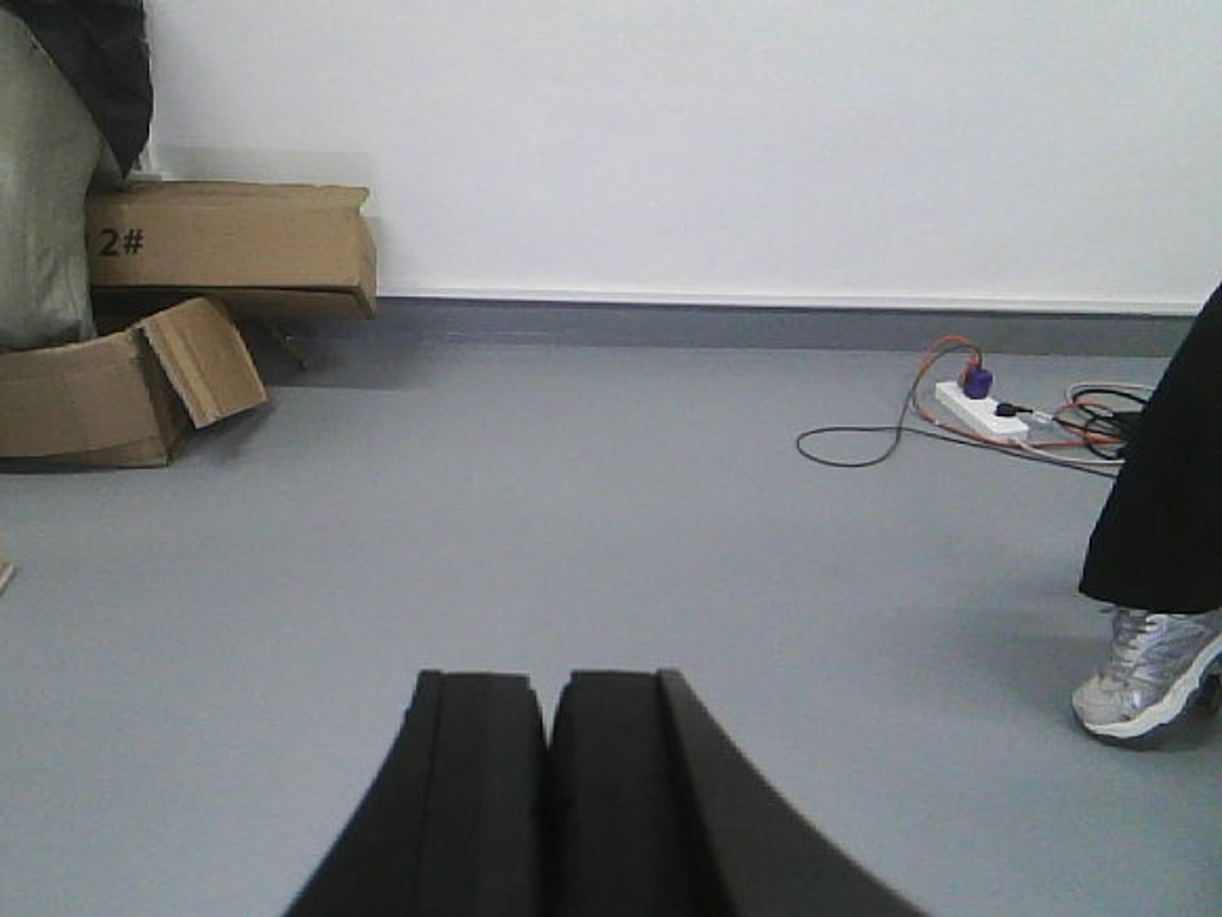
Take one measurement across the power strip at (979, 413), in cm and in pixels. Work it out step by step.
Actual span ≈ 19.8 cm
Edges: (937, 392), (1025, 437)
Apparent span = √((1025 − 937)² + (437 − 392)²) = 99 px
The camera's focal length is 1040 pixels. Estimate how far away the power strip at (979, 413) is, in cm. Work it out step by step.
Distance from the camera = focal length × actual span / apparent span = 1040 × 19.8 / 99 = 208.0 cm
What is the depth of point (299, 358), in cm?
225.6
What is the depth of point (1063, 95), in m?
2.064
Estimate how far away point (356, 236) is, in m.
1.988
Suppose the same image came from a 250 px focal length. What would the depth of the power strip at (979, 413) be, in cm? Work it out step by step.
Distance from the camera = focal length × actual span / apparent span = 250 × 19.8 / 99 = 50.0 cm
